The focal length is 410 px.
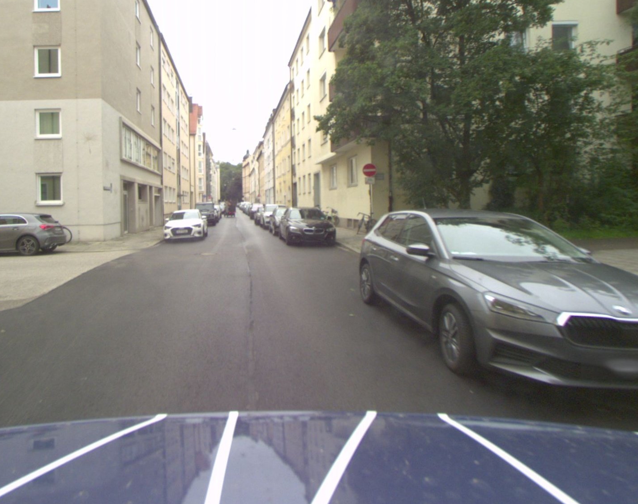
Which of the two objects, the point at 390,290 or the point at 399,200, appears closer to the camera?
the point at 390,290

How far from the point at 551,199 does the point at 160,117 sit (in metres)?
24.2

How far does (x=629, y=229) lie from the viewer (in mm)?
15890

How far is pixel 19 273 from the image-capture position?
876 centimetres

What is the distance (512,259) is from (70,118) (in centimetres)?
1680

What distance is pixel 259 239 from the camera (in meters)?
18.9

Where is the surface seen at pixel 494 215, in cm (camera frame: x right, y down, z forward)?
(614, -142, 1648)

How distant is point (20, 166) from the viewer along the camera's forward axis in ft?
48.7

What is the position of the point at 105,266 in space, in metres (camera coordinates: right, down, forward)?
(-5.52, 0.43, 9.71)

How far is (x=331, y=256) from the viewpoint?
13.3 metres

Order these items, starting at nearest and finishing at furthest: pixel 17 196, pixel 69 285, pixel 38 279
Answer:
pixel 69 285 < pixel 38 279 < pixel 17 196

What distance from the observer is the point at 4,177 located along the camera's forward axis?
1527cm

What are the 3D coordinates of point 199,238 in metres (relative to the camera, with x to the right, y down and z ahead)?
(-5.33, -0.56, 17.28)

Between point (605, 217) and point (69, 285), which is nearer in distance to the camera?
point (69, 285)

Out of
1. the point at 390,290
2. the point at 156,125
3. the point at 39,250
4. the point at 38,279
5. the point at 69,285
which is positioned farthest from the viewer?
the point at 156,125

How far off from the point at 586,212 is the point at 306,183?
2123 cm

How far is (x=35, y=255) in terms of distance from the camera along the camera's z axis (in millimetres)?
11415

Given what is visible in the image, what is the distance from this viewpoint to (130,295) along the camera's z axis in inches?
277

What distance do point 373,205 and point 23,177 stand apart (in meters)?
15.3

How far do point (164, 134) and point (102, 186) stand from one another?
15.3m

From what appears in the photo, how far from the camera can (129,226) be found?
68.0 feet

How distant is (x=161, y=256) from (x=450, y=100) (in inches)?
428
